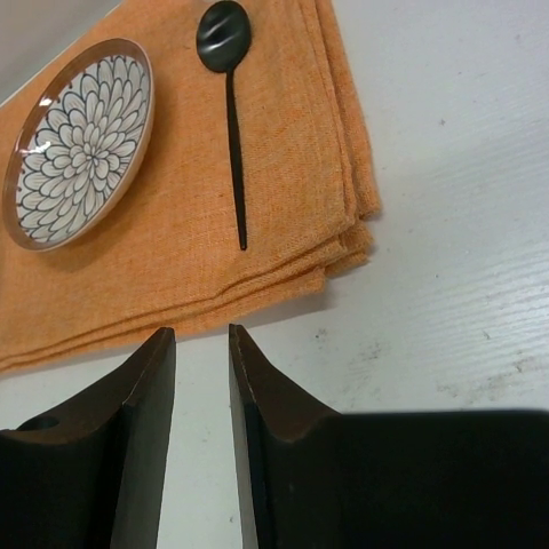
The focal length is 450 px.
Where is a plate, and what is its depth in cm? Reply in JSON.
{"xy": [76, 159], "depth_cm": 43.6}
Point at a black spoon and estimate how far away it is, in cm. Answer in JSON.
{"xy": [223, 31], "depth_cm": 33.8}
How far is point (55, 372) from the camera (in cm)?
38.9
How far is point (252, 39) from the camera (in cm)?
34.1
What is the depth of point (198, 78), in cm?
36.9
